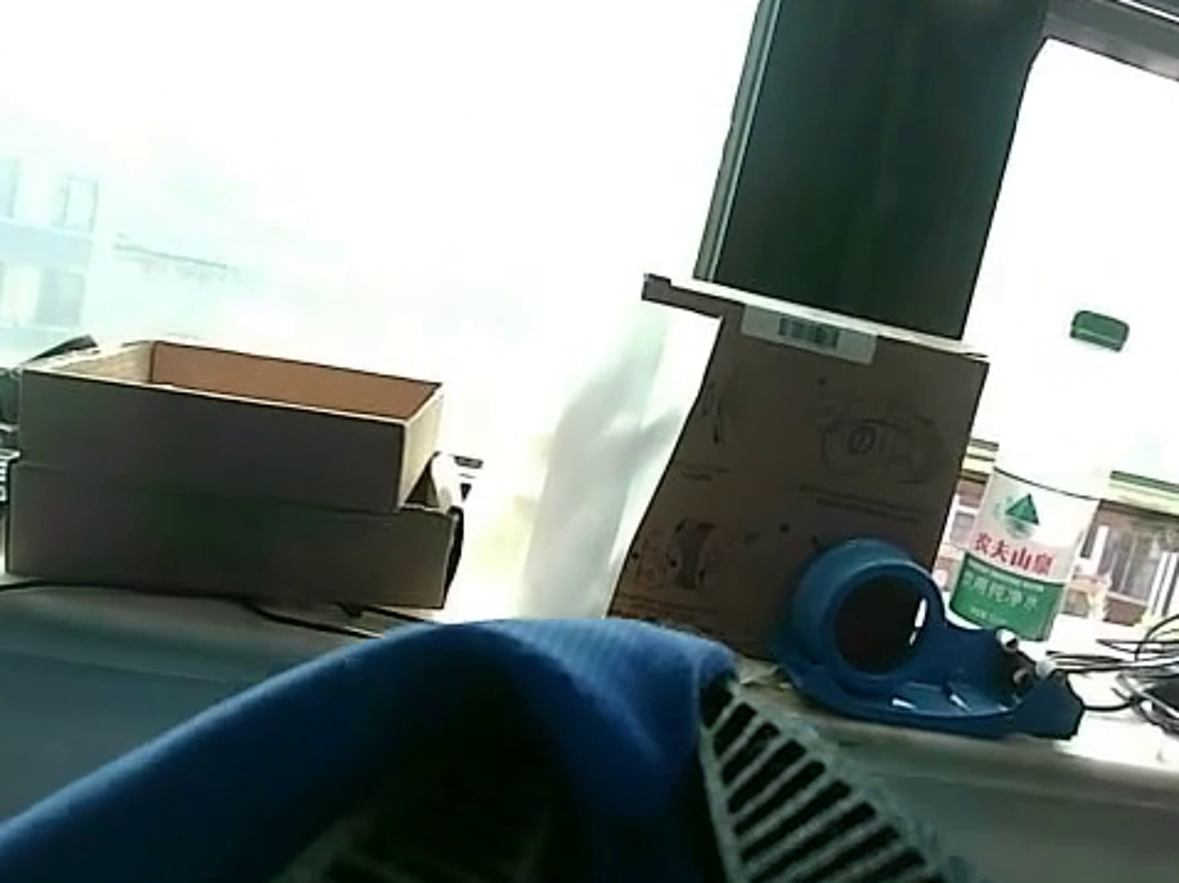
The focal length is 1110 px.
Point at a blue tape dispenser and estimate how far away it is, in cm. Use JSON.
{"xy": [938, 674], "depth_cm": 54.5}
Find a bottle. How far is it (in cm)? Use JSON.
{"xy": [1049, 477], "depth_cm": 58.9}
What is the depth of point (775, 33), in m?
0.74
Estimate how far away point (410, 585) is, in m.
0.56
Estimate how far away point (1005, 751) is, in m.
0.52
